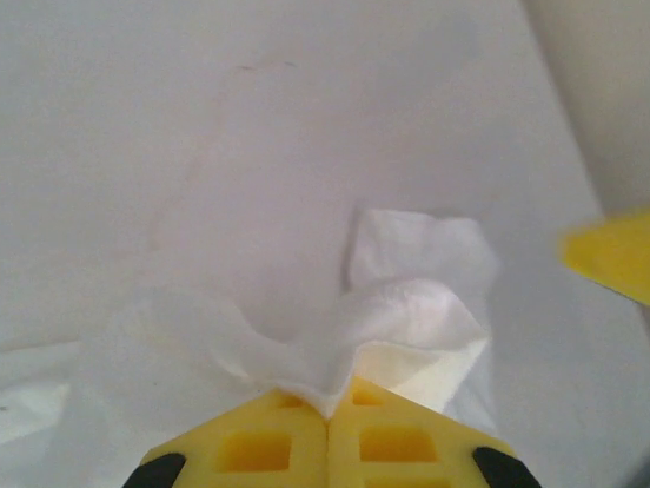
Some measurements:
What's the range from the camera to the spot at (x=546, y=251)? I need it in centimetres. 51.0 cm.
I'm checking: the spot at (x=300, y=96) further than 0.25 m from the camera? Yes.
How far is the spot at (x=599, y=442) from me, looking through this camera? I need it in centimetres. 48.2 cm.
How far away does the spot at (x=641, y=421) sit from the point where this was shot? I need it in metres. 0.531 m.
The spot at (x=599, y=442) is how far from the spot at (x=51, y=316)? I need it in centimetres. 51.8 cm.
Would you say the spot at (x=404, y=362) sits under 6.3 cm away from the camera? No.
